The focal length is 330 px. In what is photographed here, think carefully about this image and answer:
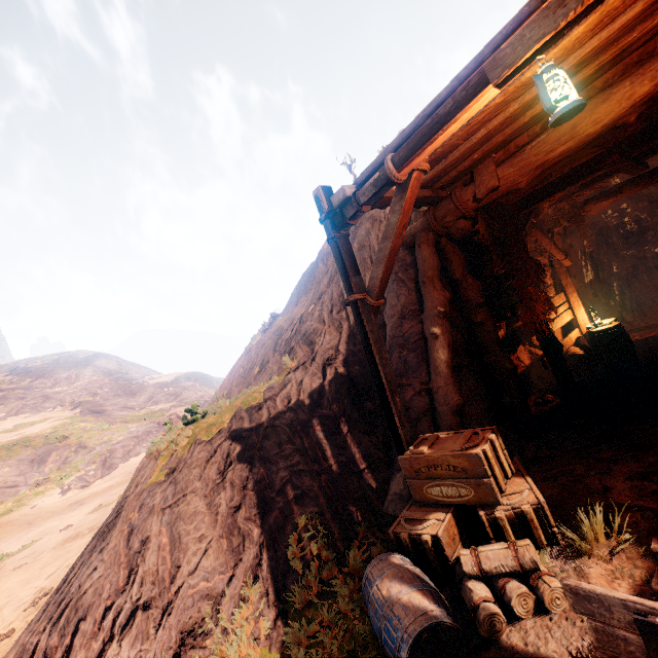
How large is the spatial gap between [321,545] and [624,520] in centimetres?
344

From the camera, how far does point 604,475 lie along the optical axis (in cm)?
410

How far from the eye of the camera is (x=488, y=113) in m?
3.67

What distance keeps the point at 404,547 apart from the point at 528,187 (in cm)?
675

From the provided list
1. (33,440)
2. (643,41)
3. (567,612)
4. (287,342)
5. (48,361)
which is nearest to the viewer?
(567,612)

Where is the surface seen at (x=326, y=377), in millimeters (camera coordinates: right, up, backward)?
(-55, -1047, -7055)

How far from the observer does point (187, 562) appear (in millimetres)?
4434

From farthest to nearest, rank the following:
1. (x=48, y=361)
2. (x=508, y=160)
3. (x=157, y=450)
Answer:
(x=48, y=361)
(x=157, y=450)
(x=508, y=160)

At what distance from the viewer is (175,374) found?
68.3 m

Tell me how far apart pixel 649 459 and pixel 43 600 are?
12.3 metres

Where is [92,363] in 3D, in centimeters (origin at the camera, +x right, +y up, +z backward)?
(-4813, -699, -6681)

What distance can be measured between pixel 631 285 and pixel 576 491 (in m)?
16.0

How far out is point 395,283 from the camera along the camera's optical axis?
6.46 m

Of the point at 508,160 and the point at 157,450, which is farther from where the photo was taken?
the point at 157,450

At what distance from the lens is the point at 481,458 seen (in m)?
3.48

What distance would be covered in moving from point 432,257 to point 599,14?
3.29m

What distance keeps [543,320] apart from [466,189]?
3379mm

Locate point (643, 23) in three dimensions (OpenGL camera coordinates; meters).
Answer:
(3.09, 3.01, -3.24)

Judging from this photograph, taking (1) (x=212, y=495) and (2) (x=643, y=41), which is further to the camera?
(1) (x=212, y=495)

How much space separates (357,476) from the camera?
545 cm

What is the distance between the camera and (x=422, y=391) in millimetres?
5285

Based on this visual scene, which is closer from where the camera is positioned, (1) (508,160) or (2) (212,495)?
(1) (508,160)

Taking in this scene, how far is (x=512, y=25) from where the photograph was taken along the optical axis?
2613mm
